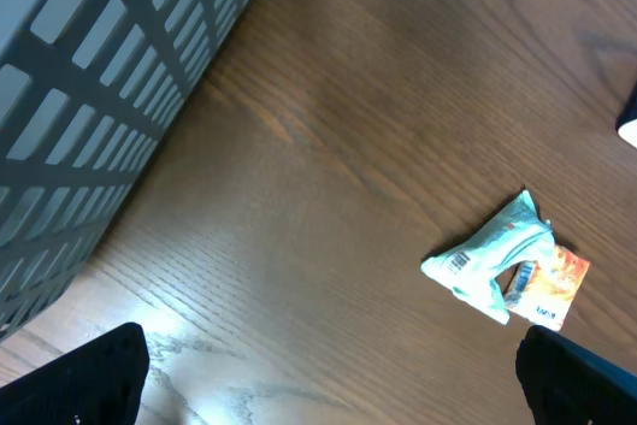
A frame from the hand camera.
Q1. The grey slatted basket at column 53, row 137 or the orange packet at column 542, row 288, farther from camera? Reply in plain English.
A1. Checking the grey slatted basket at column 53, row 137 against the orange packet at column 542, row 288, the farther from the camera turns out to be the orange packet.

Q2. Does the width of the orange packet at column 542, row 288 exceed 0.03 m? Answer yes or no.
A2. Yes

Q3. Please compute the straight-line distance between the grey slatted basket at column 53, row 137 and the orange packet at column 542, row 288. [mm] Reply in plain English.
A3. Going straight from the grey slatted basket at column 53, row 137 to the orange packet at column 542, row 288 covers 385 mm.

